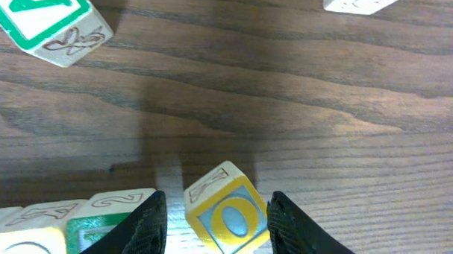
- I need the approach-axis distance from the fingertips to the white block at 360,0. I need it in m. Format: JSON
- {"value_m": 0.065}
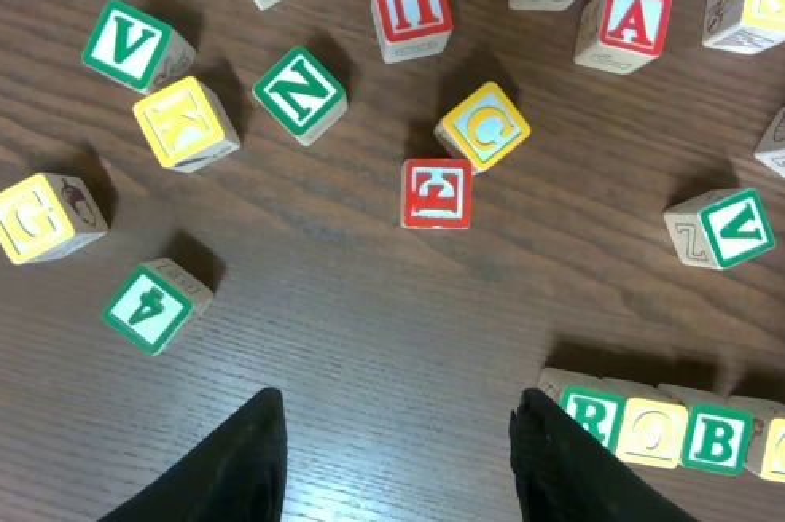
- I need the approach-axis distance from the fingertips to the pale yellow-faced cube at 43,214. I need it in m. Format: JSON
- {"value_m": 0.128}
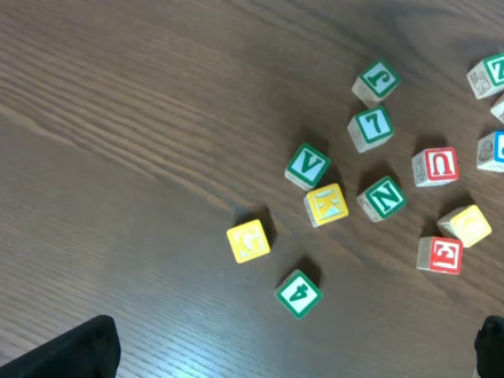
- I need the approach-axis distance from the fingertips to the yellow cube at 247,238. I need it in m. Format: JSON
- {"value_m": 0.203}
